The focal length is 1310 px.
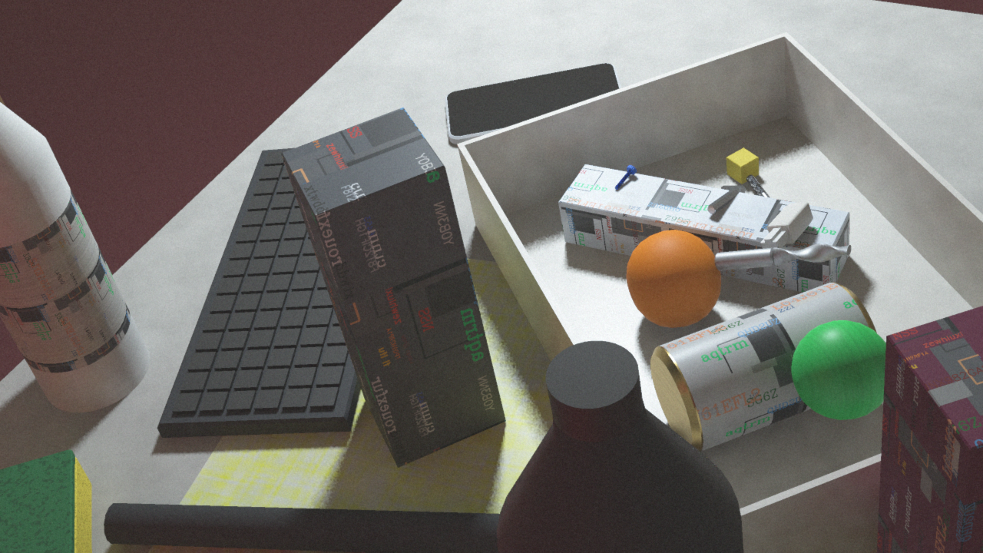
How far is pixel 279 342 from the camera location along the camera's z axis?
898mm

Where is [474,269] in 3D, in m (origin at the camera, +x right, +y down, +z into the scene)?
(-0.012, -0.005, 0.946)

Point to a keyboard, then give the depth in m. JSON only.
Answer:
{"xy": [265, 330], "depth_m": 0.909}

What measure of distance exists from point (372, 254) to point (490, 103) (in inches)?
15.79

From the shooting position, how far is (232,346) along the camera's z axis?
90.3cm

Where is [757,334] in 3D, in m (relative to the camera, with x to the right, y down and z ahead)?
(0.153, 0.033, 0.756)

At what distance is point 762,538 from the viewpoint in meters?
0.675

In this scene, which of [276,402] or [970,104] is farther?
[970,104]

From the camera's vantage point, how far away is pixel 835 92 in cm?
91.7

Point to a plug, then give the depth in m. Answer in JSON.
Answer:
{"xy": [788, 225], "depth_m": 0.831}

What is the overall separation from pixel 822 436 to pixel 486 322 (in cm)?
24.4

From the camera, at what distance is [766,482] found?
2.489 ft

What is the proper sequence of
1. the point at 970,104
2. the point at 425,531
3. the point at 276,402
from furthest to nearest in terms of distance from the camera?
the point at 970,104 > the point at 276,402 > the point at 425,531

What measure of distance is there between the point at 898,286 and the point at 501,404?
10.74 inches

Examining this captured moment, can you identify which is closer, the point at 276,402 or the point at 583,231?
the point at 276,402

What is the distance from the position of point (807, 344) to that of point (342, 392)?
30.6 cm

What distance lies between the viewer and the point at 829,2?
3.702 feet

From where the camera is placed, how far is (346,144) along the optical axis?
2.385ft

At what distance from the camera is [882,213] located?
35.88 inches
